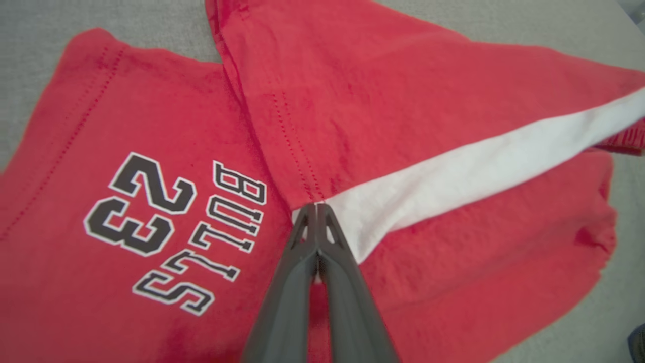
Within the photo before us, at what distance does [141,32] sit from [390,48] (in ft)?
0.434

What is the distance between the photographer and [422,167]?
11.5 cm

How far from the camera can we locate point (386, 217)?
0.354 feet

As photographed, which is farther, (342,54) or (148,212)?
(342,54)

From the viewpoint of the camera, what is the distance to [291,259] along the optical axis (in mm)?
76

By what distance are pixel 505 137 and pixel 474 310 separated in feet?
0.286

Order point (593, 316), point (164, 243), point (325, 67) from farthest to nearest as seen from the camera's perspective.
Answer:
1. point (593, 316)
2. point (325, 67)
3. point (164, 243)

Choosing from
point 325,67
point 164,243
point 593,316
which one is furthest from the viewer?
point 593,316

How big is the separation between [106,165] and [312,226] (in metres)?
0.091

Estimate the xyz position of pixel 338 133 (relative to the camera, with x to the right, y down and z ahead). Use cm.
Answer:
(0.8, -2.8, 12.0)

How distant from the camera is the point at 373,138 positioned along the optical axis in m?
0.120

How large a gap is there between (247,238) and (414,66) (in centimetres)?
12.3

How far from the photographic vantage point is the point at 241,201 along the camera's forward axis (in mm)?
110

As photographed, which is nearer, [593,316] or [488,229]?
[488,229]

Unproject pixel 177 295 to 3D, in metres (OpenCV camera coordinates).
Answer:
(-0.057, 0.041, 0.096)

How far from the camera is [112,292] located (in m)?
0.090

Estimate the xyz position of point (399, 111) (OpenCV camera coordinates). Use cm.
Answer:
(3.9, -4.1, 12.5)

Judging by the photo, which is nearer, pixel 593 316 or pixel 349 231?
pixel 349 231

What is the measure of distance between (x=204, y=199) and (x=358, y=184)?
6.8 cm

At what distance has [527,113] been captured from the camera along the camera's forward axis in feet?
0.409

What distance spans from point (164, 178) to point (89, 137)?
0.036 meters

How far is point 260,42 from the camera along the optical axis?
123 millimetres

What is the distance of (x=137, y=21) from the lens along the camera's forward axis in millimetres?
125
